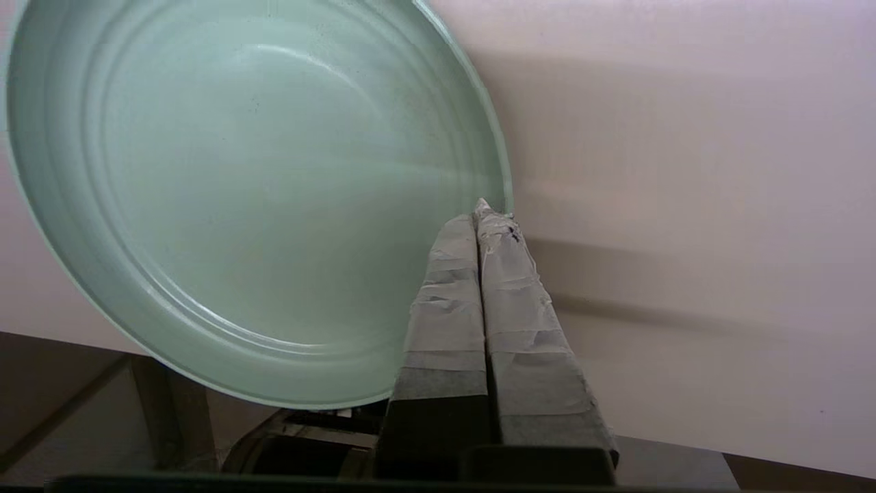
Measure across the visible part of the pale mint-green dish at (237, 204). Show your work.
Real size ≈ 19.4 cm
Edge pixels: (30, 204), (510, 204)
Size in the image = 510 - 30 = 480 px
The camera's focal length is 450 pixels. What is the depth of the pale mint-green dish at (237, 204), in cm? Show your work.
Depth = focal length × real size / size in the image = 450 × 19.4 / 480 = 18.2 cm
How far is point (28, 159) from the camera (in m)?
0.176
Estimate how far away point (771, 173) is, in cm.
15.1
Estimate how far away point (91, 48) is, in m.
0.163
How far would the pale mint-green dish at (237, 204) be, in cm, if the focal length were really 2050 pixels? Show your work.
Depth = focal length × real size / size in the image = 2050 × 19.4 / 480 = 82.9 cm
